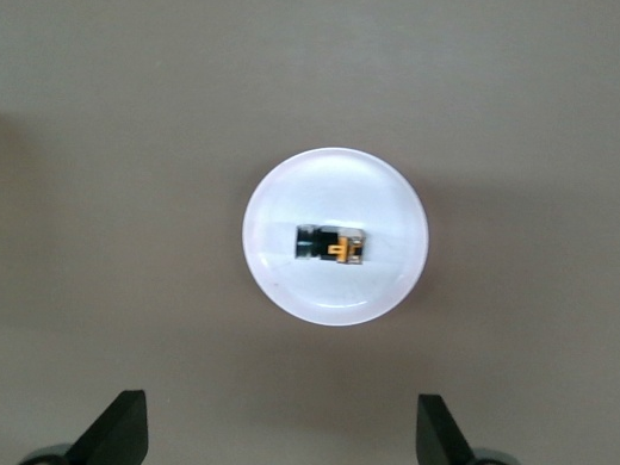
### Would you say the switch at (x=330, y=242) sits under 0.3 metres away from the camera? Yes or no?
No.

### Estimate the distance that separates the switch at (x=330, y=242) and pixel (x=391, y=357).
roughly 155 millimetres

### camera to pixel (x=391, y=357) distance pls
Somewhere near 502 millimetres.

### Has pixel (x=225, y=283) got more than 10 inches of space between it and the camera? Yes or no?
Yes.

